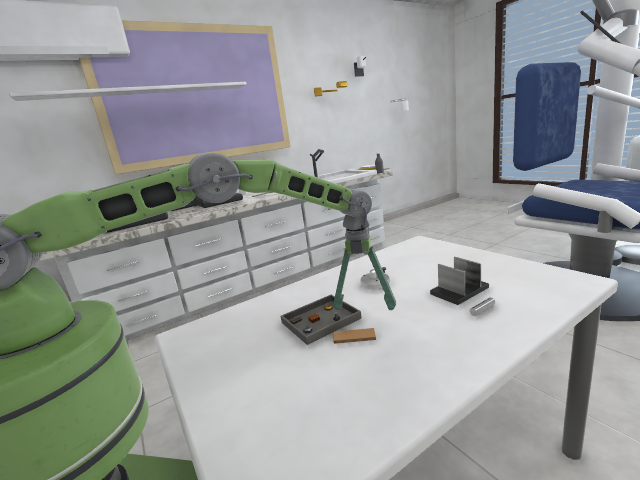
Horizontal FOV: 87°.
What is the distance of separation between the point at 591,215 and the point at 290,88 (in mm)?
3295

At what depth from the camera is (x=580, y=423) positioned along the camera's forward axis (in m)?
1.344

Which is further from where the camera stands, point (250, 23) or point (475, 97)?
point (475, 97)

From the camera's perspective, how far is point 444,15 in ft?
17.034

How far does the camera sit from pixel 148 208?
686mm

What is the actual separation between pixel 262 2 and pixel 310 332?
3967mm

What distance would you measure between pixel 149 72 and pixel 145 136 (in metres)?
0.590

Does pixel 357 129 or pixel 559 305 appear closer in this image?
pixel 559 305

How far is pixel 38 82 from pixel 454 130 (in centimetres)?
555.4

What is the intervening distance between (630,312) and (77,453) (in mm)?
2917

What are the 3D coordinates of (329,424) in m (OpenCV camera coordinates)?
(0.021, 0.411, 0.755)

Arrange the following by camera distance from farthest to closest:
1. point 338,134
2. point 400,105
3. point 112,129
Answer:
point 400,105, point 338,134, point 112,129

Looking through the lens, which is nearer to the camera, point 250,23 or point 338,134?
point 250,23

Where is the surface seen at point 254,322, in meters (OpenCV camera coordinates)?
(-0.237, 0.298, 1.226)

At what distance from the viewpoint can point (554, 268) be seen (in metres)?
1.313

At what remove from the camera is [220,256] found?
3.102 meters

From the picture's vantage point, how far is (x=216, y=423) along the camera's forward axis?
2.629ft

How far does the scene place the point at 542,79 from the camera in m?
2.258

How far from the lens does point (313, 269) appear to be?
368.5cm

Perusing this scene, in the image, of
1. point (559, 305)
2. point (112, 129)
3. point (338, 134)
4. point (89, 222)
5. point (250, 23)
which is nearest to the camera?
point (89, 222)

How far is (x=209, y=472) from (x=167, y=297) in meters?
2.487

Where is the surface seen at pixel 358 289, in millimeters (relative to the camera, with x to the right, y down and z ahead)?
(155, 199, 1365)

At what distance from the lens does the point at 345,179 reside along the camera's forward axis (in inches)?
134.72
